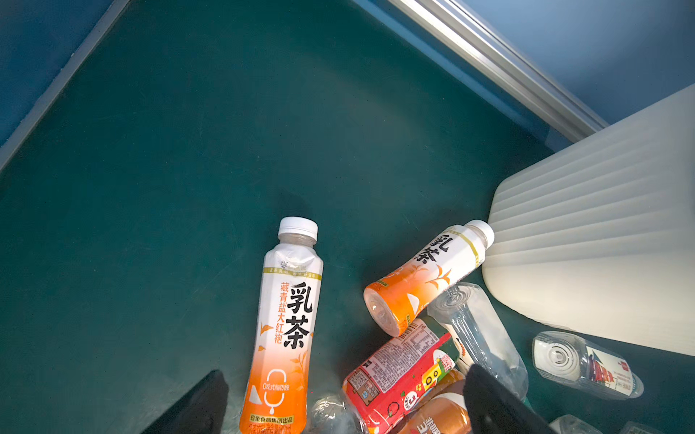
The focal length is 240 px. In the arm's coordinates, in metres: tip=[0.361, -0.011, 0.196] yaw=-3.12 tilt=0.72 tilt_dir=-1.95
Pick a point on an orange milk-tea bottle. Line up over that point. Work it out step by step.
Orange milk-tea bottle: at (286, 319)
Spot straight below the gripper: (292, 324)
Gap right in the picture ≈ -0.005 m
Gap up in the picture ≈ 0.004 m
Picture right, in the arm's axes = (cos(yaw), sin(yaw)) = (cos(-3.12), sin(-3.12)) = (-1.000, -0.022)
Picture up, in the arm's axes = (-sin(yaw), cos(yaw)) = (0.022, -1.000)
Move = gap right * picture right + gap up * picture up = -0.005 * (-1.000, -0.022) + 0.004 * (0.022, -1.000) = (0.005, -0.004) m
Goal = tip + move = (0.361, -0.011) + (0.005, -0.004) = (0.366, -0.015) m
Length of the move = sqrt(0.005^2 + (-0.004)^2) = 0.006 m
Lined up to begin with (within 0.02 m)? 0.006 < 0.02, so yes
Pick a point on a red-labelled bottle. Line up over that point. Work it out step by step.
Red-labelled bottle: at (402, 368)
Spot straight below the gripper: (292, 324)
Gap right in the picture ≈ 0.111 m
Gap up in the picture ≈ -0.044 m
Picture right, in the arm's axes = (cos(yaw), sin(yaw)) = (cos(-3.12), sin(-3.12)) = (-1.000, -0.022)
Picture up, in the arm's axes = (-sin(yaw), cos(yaw)) = (0.022, -1.000)
Move = gap right * picture right + gap up * picture up = 0.111 * (-1.000, -0.022) + (-0.044) * (0.022, -1.000) = (-0.112, 0.042) m
Goal = tip + move = (0.361, -0.011) + (-0.112, 0.042) = (0.249, 0.031) m
Length of the move = sqrt((-0.112)^2 + 0.042^2) = 0.120 m
Lined up to begin with (within 0.02 m)? 0.120 >= 0.02, so no
